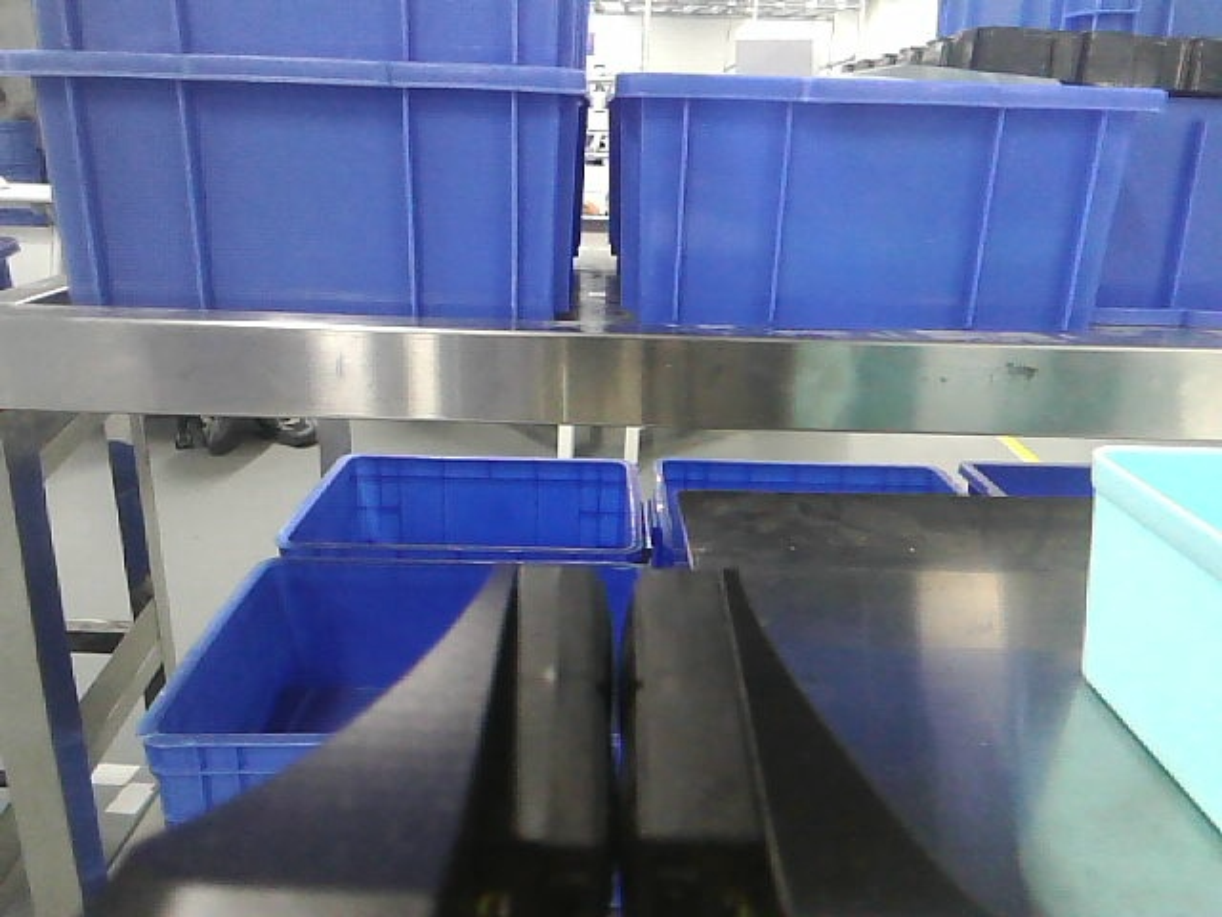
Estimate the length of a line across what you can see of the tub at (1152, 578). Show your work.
Physical size ≈ 12.7 cm
Opposite edges: (1152, 447), (1152, 755)
Apparent size = 755 - 447 = 308 px
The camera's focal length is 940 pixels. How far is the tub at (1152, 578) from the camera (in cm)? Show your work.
Distance from the camera = focal length * physical size / apparent size = 940 * 12.7 / 308 = 38.8 cm
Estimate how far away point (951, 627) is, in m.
0.459
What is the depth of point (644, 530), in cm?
119.4
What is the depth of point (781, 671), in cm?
9.9
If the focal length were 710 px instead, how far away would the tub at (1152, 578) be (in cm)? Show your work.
Distance from the camera = focal length * physical size / apparent size = 710 * 12.7 / 308 = 29.3 cm
